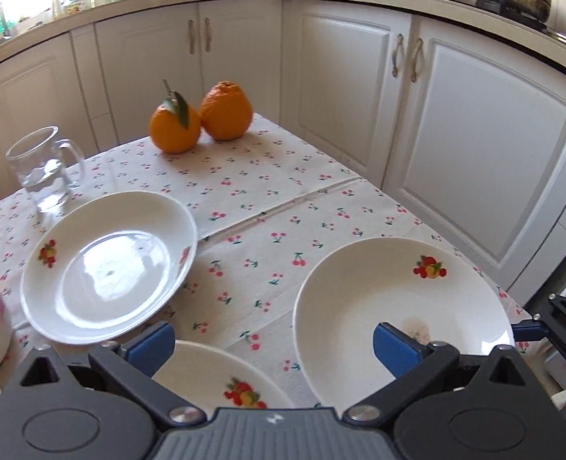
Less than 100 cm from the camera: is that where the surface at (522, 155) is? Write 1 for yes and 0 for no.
1
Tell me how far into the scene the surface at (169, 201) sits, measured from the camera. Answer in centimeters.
29.0 cm.
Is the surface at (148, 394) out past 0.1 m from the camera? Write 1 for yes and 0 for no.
0
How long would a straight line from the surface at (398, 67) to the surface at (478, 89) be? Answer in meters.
0.264 m.
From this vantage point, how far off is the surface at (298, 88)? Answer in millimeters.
1236 mm.
